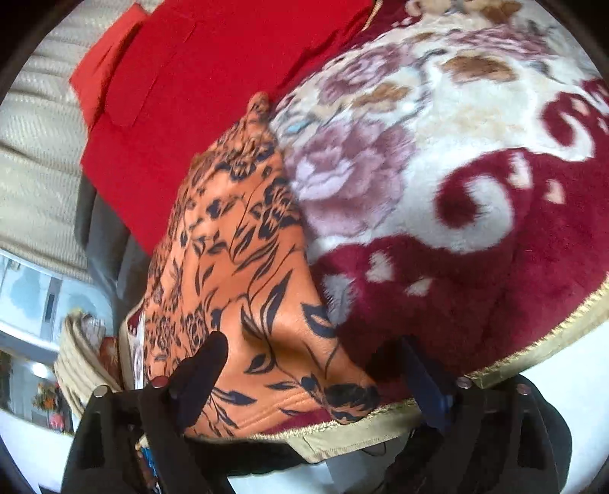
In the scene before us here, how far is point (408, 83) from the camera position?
0.392ft

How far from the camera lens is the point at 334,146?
0.15 meters

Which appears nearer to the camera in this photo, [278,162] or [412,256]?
[412,256]

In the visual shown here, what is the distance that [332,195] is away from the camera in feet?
0.47

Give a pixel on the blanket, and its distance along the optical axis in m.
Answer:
[457,190], 0.089 m

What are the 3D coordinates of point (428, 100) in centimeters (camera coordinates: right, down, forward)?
(7.6, -10.6, 10.7)

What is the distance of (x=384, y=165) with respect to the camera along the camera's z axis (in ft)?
0.40

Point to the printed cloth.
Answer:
(244, 289)

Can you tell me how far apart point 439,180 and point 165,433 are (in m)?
0.14

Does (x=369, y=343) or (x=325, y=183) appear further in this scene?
(x=325, y=183)

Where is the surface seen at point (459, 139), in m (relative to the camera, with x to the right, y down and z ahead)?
(0.079, -0.066, 0.091)

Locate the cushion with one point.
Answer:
(198, 87)

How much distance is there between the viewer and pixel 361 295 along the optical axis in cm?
11.2

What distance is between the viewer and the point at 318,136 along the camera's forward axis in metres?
0.17

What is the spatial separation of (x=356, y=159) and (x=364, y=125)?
0.03m

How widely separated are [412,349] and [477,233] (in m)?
0.06

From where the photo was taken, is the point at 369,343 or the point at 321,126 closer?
the point at 369,343

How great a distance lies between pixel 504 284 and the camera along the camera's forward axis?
67 mm

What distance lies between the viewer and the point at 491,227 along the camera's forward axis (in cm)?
7.5
